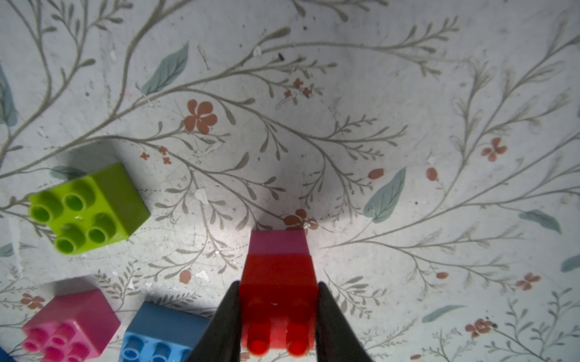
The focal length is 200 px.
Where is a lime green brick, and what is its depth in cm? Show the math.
Pixel: (93, 210)
Edge pixels: (76, 179), (101, 246)
Size in pixels = √((101 − 76)² + (246 − 179)²) = 72 px
Actual size ≈ 3.0 cm
Depth = focal length × actual size / size in pixels = 200 × 3.0 / 72 = 8.3 cm
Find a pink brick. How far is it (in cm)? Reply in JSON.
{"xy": [73, 327], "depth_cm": 11.6}
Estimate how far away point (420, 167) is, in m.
0.11
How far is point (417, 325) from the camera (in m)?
0.15
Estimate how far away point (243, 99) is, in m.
0.10
